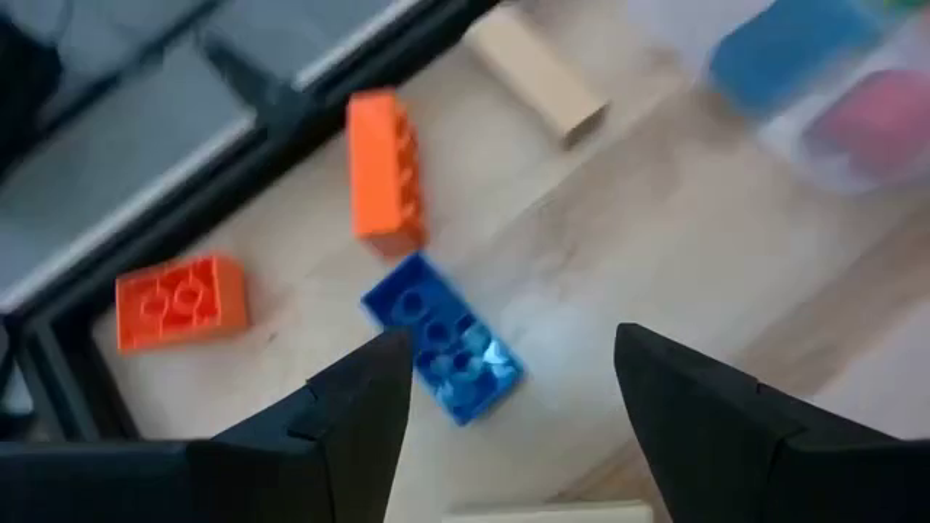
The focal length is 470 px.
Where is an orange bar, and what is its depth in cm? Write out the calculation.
Location: (387, 183)
Edge pixels: (377, 89), (392, 259)
Span in pixels = √((392 − 377)² + (259 − 89)²) = 171 px
Real span ≈ 7.6 cm
Distance from the camera = focal length × real span / span in pixels = 470 × 7.6 / 171 = 20.9 cm
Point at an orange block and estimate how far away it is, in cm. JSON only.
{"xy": [183, 302], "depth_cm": 20.5}
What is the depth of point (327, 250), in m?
0.23
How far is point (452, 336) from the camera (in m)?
0.18
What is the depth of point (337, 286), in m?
0.22
